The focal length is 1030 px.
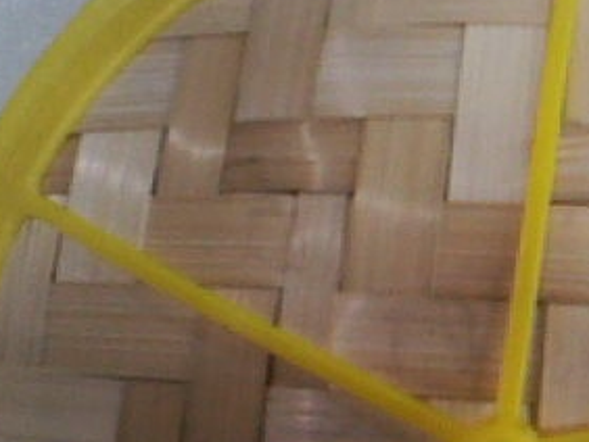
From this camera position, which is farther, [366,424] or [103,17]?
[103,17]

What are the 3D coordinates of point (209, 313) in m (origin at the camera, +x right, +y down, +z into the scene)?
(-0.014, 0.016, 0.176)

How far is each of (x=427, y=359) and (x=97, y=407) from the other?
59 mm

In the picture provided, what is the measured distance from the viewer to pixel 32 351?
0.625 ft

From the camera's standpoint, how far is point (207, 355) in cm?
17.5

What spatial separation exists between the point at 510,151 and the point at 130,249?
68 millimetres

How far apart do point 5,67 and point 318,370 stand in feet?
0.32

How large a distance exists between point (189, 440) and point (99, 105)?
0.208ft

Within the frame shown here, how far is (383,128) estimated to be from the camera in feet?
0.57

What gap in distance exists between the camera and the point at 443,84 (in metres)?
0.17

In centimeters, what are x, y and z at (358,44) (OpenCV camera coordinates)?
(1.1, -3.1, 18.0)

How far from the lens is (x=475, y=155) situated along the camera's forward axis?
0.17m

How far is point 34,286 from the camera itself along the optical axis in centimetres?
19.3

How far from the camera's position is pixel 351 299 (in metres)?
0.17

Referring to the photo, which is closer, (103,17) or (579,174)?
(579,174)

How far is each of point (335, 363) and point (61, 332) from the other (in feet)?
0.17

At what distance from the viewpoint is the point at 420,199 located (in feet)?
0.56

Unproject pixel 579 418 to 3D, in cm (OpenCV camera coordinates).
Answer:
(4.5, 3.1, 15.7)

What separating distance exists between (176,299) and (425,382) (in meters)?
0.05

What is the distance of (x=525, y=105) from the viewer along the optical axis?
0.558 ft
